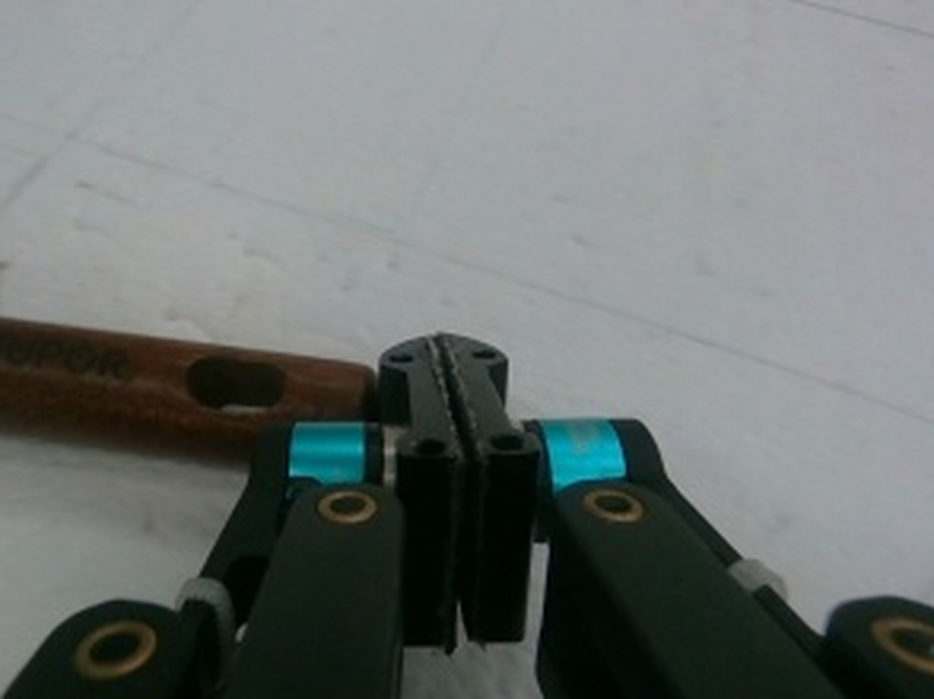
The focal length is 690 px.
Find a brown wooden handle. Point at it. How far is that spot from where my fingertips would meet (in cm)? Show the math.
Where the fingertips would meet: pixel (419, 411), depth ≈ 11.2 cm
Brown wooden handle: pixel (55, 379), depth ≈ 10.5 cm
Forward = object depth - fingertip depth = 10.5 - 11.2 = -0.7 cm
Right of the fingertips ≈ -5.6 cm
Down from the fingertips ≈ -0.5 cm
Straight-line distance = √(forward² + right² + down²) = √((-0.7)² + (-5.6)² + (-0.5)²) = 5.7 cm
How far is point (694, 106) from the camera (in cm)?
16.1
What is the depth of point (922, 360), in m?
0.125
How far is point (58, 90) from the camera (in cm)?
15.4
